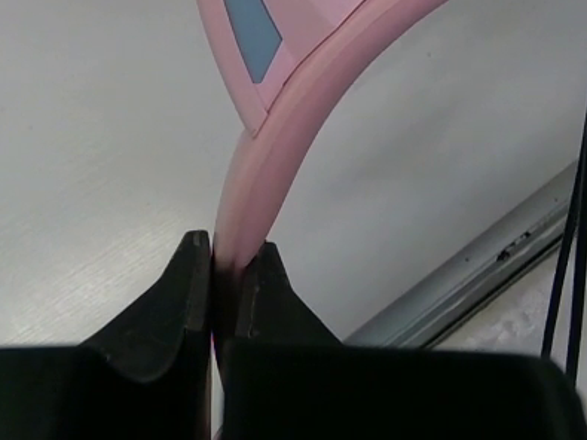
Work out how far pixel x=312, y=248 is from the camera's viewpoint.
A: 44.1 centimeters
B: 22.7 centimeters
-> A: 44.1 centimeters
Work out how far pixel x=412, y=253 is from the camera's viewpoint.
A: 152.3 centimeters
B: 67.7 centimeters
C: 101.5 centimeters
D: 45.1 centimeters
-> D: 45.1 centimeters
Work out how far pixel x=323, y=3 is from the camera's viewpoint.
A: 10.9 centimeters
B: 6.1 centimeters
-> A: 10.9 centimeters
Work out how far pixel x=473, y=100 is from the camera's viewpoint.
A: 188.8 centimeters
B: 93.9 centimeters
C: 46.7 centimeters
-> C: 46.7 centimeters
